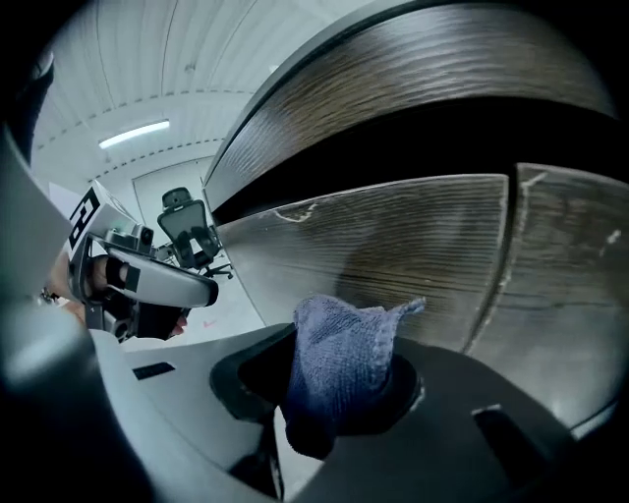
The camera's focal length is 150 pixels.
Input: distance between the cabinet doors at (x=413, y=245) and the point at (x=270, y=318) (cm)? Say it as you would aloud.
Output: thirty-one centimetres
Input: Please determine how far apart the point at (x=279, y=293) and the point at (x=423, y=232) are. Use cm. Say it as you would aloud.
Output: eighteen centimetres
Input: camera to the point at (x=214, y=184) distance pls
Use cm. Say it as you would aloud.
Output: nineteen centimetres
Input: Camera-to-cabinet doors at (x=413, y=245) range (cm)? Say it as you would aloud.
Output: seven centimetres
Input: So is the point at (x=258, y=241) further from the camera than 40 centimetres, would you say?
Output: no
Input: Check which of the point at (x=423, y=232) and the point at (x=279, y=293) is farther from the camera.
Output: the point at (x=279, y=293)
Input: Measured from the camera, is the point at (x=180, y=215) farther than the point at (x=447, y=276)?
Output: yes
